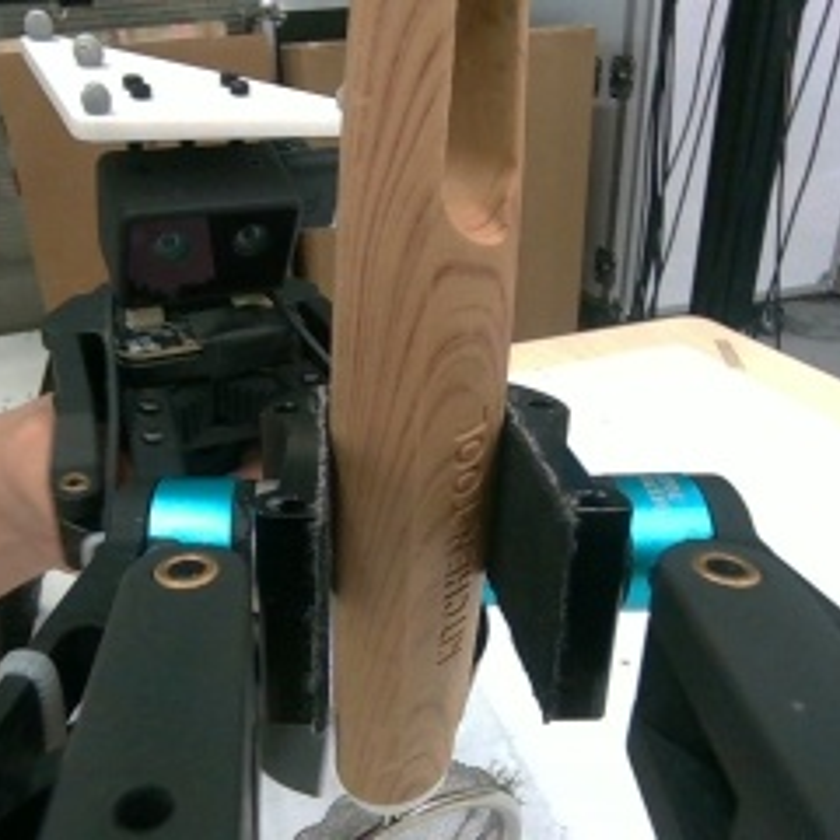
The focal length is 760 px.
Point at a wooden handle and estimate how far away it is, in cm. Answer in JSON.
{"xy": [435, 75], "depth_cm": 7.7}
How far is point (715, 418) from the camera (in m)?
0.52
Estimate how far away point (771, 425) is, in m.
0.51
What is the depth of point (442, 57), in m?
0.08
